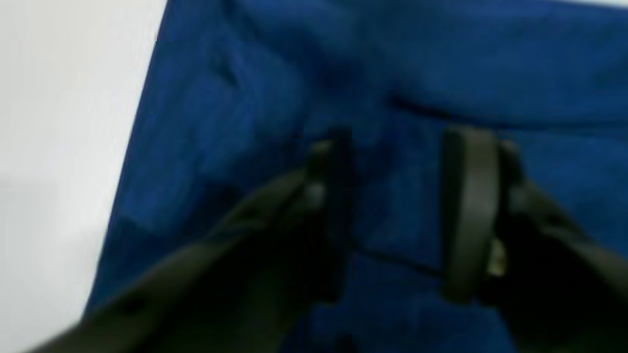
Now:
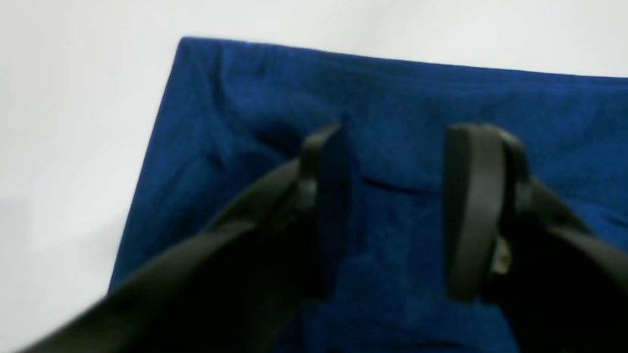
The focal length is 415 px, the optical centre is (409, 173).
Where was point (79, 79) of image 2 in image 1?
out of view
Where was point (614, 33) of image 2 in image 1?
out of view
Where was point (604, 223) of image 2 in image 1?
out of view
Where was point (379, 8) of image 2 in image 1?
out of view
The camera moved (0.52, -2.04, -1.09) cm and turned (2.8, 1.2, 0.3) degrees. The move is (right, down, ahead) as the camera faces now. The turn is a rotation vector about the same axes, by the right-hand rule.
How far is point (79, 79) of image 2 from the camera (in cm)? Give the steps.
In image 1: out of view, so can't triangulate
Depth by eye ≈ 14.5 cm
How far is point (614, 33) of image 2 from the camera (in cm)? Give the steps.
In image 1: out of view, so can't triangulate
Depth by eye ≈ 23.3 cm
